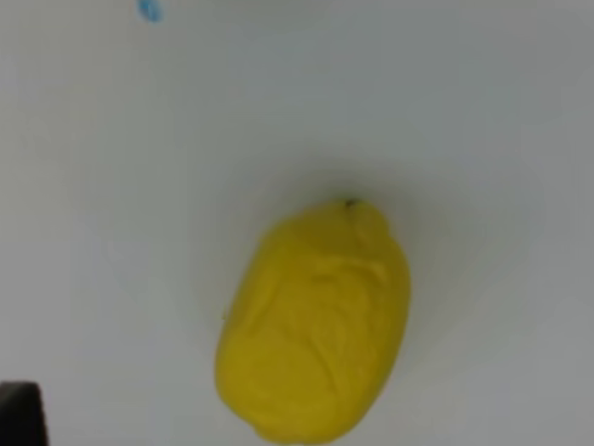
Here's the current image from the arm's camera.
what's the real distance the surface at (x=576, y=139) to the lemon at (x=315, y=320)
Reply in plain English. The straight-line distance between the surface at (x=576, y=139) and the lemon at (x=315, y=320) is 12.8cm.
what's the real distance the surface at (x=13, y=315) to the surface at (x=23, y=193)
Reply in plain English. The straight-line distance between the surface at (x=13, y=315) and the surface at (x=23, y=193) is 4.8cm.
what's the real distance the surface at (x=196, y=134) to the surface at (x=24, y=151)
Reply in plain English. The straight-line distance between the surface at (x=196, y=134) and the surface at (x=24, y=151) is 6.5cm.
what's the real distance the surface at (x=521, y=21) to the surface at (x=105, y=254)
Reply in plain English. The straight-line distance between the surface at (x=521, y=21) and the surface at (x=105, y=254) is 18.2cm.
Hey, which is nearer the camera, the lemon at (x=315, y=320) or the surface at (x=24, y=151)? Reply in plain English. Between the lemon at (x=315, y=320) and the surface at (x=24, y=151), the lens is nearest to the lemon at (x=315, y=320).
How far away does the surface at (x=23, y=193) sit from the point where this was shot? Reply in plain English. Relative to the camera, the surface at (x=23, y=193) sits at a depth of 28.4cm.
